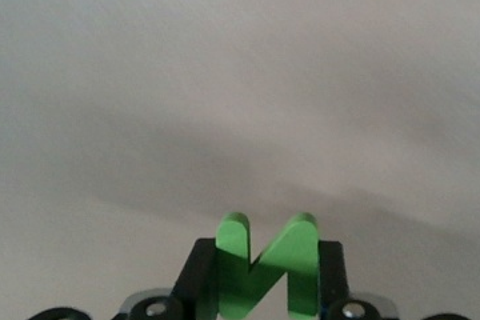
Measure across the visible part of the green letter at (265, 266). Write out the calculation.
Real size ~ 2.9 cm
Edge pixels: (219, 266), (319, 266)
Size in pixels = 319 - 219 = 100 px
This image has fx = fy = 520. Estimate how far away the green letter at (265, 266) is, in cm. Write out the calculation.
Distance = focal length * real size / size in pixels = 520 * 2.9 / 100 = 15.1 cm
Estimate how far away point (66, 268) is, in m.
0.211
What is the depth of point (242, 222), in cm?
14.9
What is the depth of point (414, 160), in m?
0.199
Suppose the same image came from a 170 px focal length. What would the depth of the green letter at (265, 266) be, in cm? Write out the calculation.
Distance = focal length * real size / size in pixels = 170 * 2.9 / 100 = 4.9 cm
